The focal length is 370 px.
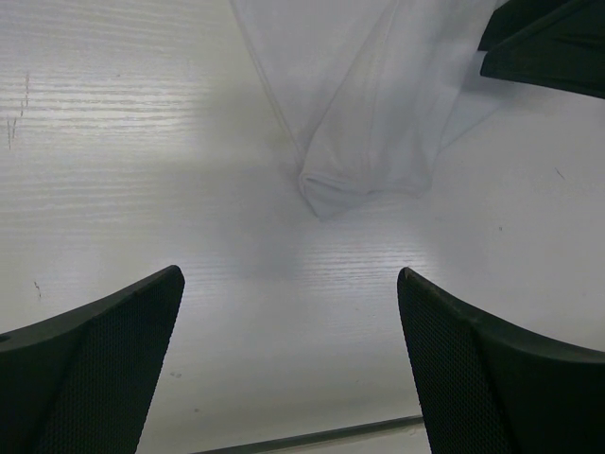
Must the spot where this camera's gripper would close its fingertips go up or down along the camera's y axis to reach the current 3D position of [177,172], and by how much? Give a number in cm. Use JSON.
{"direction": "up", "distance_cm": 5.7}

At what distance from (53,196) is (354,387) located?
29.1 centimetres

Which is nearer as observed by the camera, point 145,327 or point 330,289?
point 145,327

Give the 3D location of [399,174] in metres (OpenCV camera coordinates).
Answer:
(0.077, -0.044, 0.294)

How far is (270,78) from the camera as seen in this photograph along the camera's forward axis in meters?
0.252

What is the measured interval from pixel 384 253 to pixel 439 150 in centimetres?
9.4

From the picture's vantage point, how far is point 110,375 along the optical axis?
0.094 metres

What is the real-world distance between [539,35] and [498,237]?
0.618ft

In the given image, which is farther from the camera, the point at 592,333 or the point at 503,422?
the point at 592,333

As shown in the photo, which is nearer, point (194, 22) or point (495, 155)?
point (194, 22)

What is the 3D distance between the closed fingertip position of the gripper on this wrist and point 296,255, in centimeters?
14.5

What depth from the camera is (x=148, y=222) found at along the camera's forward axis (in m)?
0.261

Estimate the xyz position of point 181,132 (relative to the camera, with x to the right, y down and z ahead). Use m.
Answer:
(-0.082, -0.066, 0.250)

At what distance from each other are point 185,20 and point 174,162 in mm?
89

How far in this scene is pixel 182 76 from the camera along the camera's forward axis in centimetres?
24.0

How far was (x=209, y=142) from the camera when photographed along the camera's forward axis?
25.5 centimetres

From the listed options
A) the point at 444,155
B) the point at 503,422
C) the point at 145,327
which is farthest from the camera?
the point at 444,155

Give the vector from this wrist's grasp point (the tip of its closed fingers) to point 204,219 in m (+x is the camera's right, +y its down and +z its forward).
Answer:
(-0.065, -0.024, 0.121)

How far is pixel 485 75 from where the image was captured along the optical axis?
208 millimetres

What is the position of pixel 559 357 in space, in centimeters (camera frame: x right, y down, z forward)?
(4.3, 2.1, 6.1)

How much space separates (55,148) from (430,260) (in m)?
0.295

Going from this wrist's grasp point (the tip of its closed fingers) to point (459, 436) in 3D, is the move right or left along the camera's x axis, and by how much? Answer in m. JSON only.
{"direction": "right", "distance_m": 0.044}

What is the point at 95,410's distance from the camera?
0.288 feet

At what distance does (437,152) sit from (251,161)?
0.148 metres

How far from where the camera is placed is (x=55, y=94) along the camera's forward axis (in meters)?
0.227

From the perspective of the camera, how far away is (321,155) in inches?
10.84

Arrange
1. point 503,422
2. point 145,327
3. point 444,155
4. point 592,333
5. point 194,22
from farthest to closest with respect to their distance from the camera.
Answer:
point 592,333 → point 444,155 → point 194,22 → point 145,327 → point 503,422
